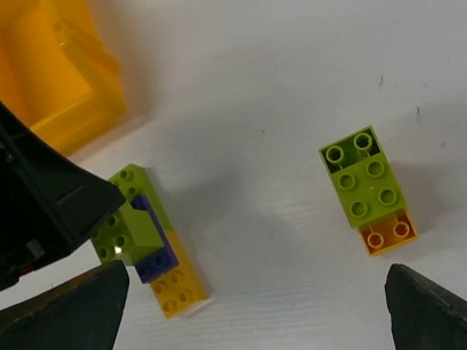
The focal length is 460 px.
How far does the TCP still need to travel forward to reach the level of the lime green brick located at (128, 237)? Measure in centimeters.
around 10.8 centimeters

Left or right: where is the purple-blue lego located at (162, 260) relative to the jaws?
left

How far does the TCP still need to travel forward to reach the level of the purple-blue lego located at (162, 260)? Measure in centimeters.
around 11.3 centimeters

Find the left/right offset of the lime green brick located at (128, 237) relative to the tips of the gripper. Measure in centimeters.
left by 9.3 centimeters

